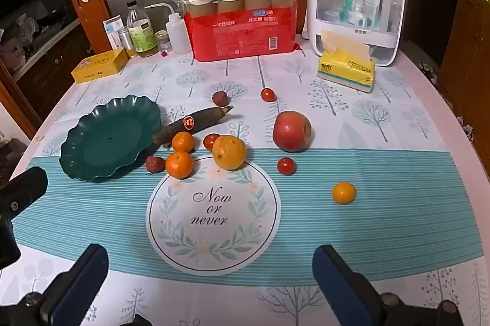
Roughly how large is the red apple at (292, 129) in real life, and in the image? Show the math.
Actual size ≈ 6.6 cm
Edge pixels: (288, 152), (296, 111)
Apparent size = √((296 − 288)² + (152 − 111)²) = 42 px
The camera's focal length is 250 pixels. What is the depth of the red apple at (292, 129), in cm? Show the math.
Distance from the camera = focal length × actual size / apparent size = 250 × 6.6 / 42 = 39.3 cm
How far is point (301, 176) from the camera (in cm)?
37.2
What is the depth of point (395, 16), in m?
0.39
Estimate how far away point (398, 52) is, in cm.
56.9
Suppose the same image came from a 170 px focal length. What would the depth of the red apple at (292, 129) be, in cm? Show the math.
Distance from the camera = focal length × actual size / apparent size = 170 × 6.6 / 42 = 26.7 cm
